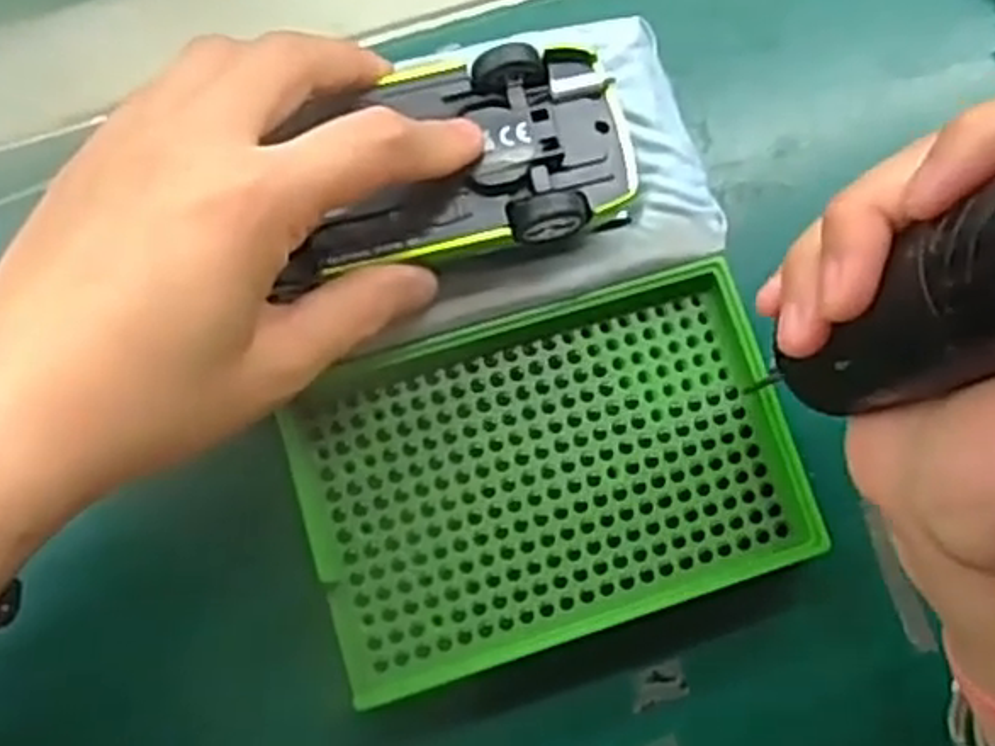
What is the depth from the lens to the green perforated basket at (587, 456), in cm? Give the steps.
Edges: (312, 563), (784, 406)
True size across the view ≈ 14.5 cm
Size in the image = √((784 - 312)² + (563 - 406)²) = 497 px
Focal length ≈ 1090 px
Distance = focal length × true size / size in the image = 1090 × 14.5 / 497 = 31.8 cm
